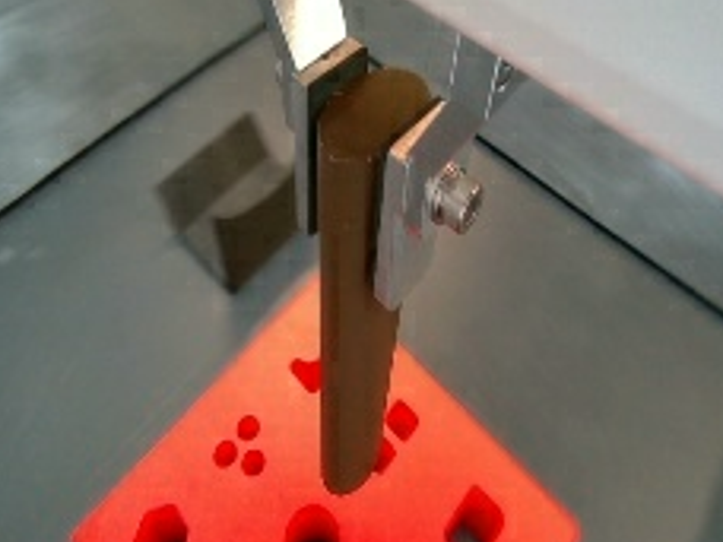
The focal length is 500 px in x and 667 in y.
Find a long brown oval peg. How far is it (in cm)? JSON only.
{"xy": [356, 128], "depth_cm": 12.3}
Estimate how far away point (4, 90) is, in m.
0.493
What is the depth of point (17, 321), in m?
0.448
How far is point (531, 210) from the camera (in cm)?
49.4
